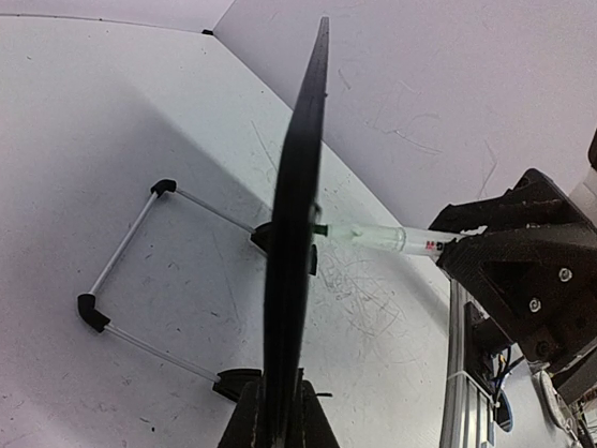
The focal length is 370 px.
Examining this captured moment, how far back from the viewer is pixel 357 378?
32.7 centimetres

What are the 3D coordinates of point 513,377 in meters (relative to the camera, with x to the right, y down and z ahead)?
(0.418, 0.300, 0.582)

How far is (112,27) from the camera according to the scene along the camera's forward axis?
43.8 cm

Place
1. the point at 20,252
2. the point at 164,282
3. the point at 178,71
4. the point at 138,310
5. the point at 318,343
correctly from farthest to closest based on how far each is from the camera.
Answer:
the point at 178,71, the point at 318,343, the point at 164,282, the point at 138,310, the point at 20,252

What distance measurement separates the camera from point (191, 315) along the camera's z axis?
25.2cm

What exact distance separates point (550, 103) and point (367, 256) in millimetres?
451

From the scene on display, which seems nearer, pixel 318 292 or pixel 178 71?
pixel 318 292

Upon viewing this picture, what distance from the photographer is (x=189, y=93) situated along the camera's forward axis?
1.521ft

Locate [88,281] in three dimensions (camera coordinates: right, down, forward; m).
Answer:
(-0.137, 0.039, 0.210)

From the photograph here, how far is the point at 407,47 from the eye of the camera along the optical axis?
0.61 metres

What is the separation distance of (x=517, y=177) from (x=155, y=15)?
0.73 m

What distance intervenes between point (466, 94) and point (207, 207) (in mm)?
518

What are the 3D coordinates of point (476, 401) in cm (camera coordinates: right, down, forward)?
(24.6, 24.5, 42.3)

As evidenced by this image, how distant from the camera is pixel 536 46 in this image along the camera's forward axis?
513 millimetres

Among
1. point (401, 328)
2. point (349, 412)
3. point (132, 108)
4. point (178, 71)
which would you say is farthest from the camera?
point (178, 71)

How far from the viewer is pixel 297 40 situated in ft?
2.20

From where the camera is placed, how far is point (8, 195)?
0.647 ft

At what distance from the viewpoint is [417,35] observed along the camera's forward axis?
0.59 meters

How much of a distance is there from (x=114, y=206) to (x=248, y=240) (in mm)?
134

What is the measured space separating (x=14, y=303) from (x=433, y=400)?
427mm

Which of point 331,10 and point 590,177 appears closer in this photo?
point 590,177

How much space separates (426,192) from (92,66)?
23.30 inches

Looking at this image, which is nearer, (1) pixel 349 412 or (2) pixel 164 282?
(2) pixel 164 282
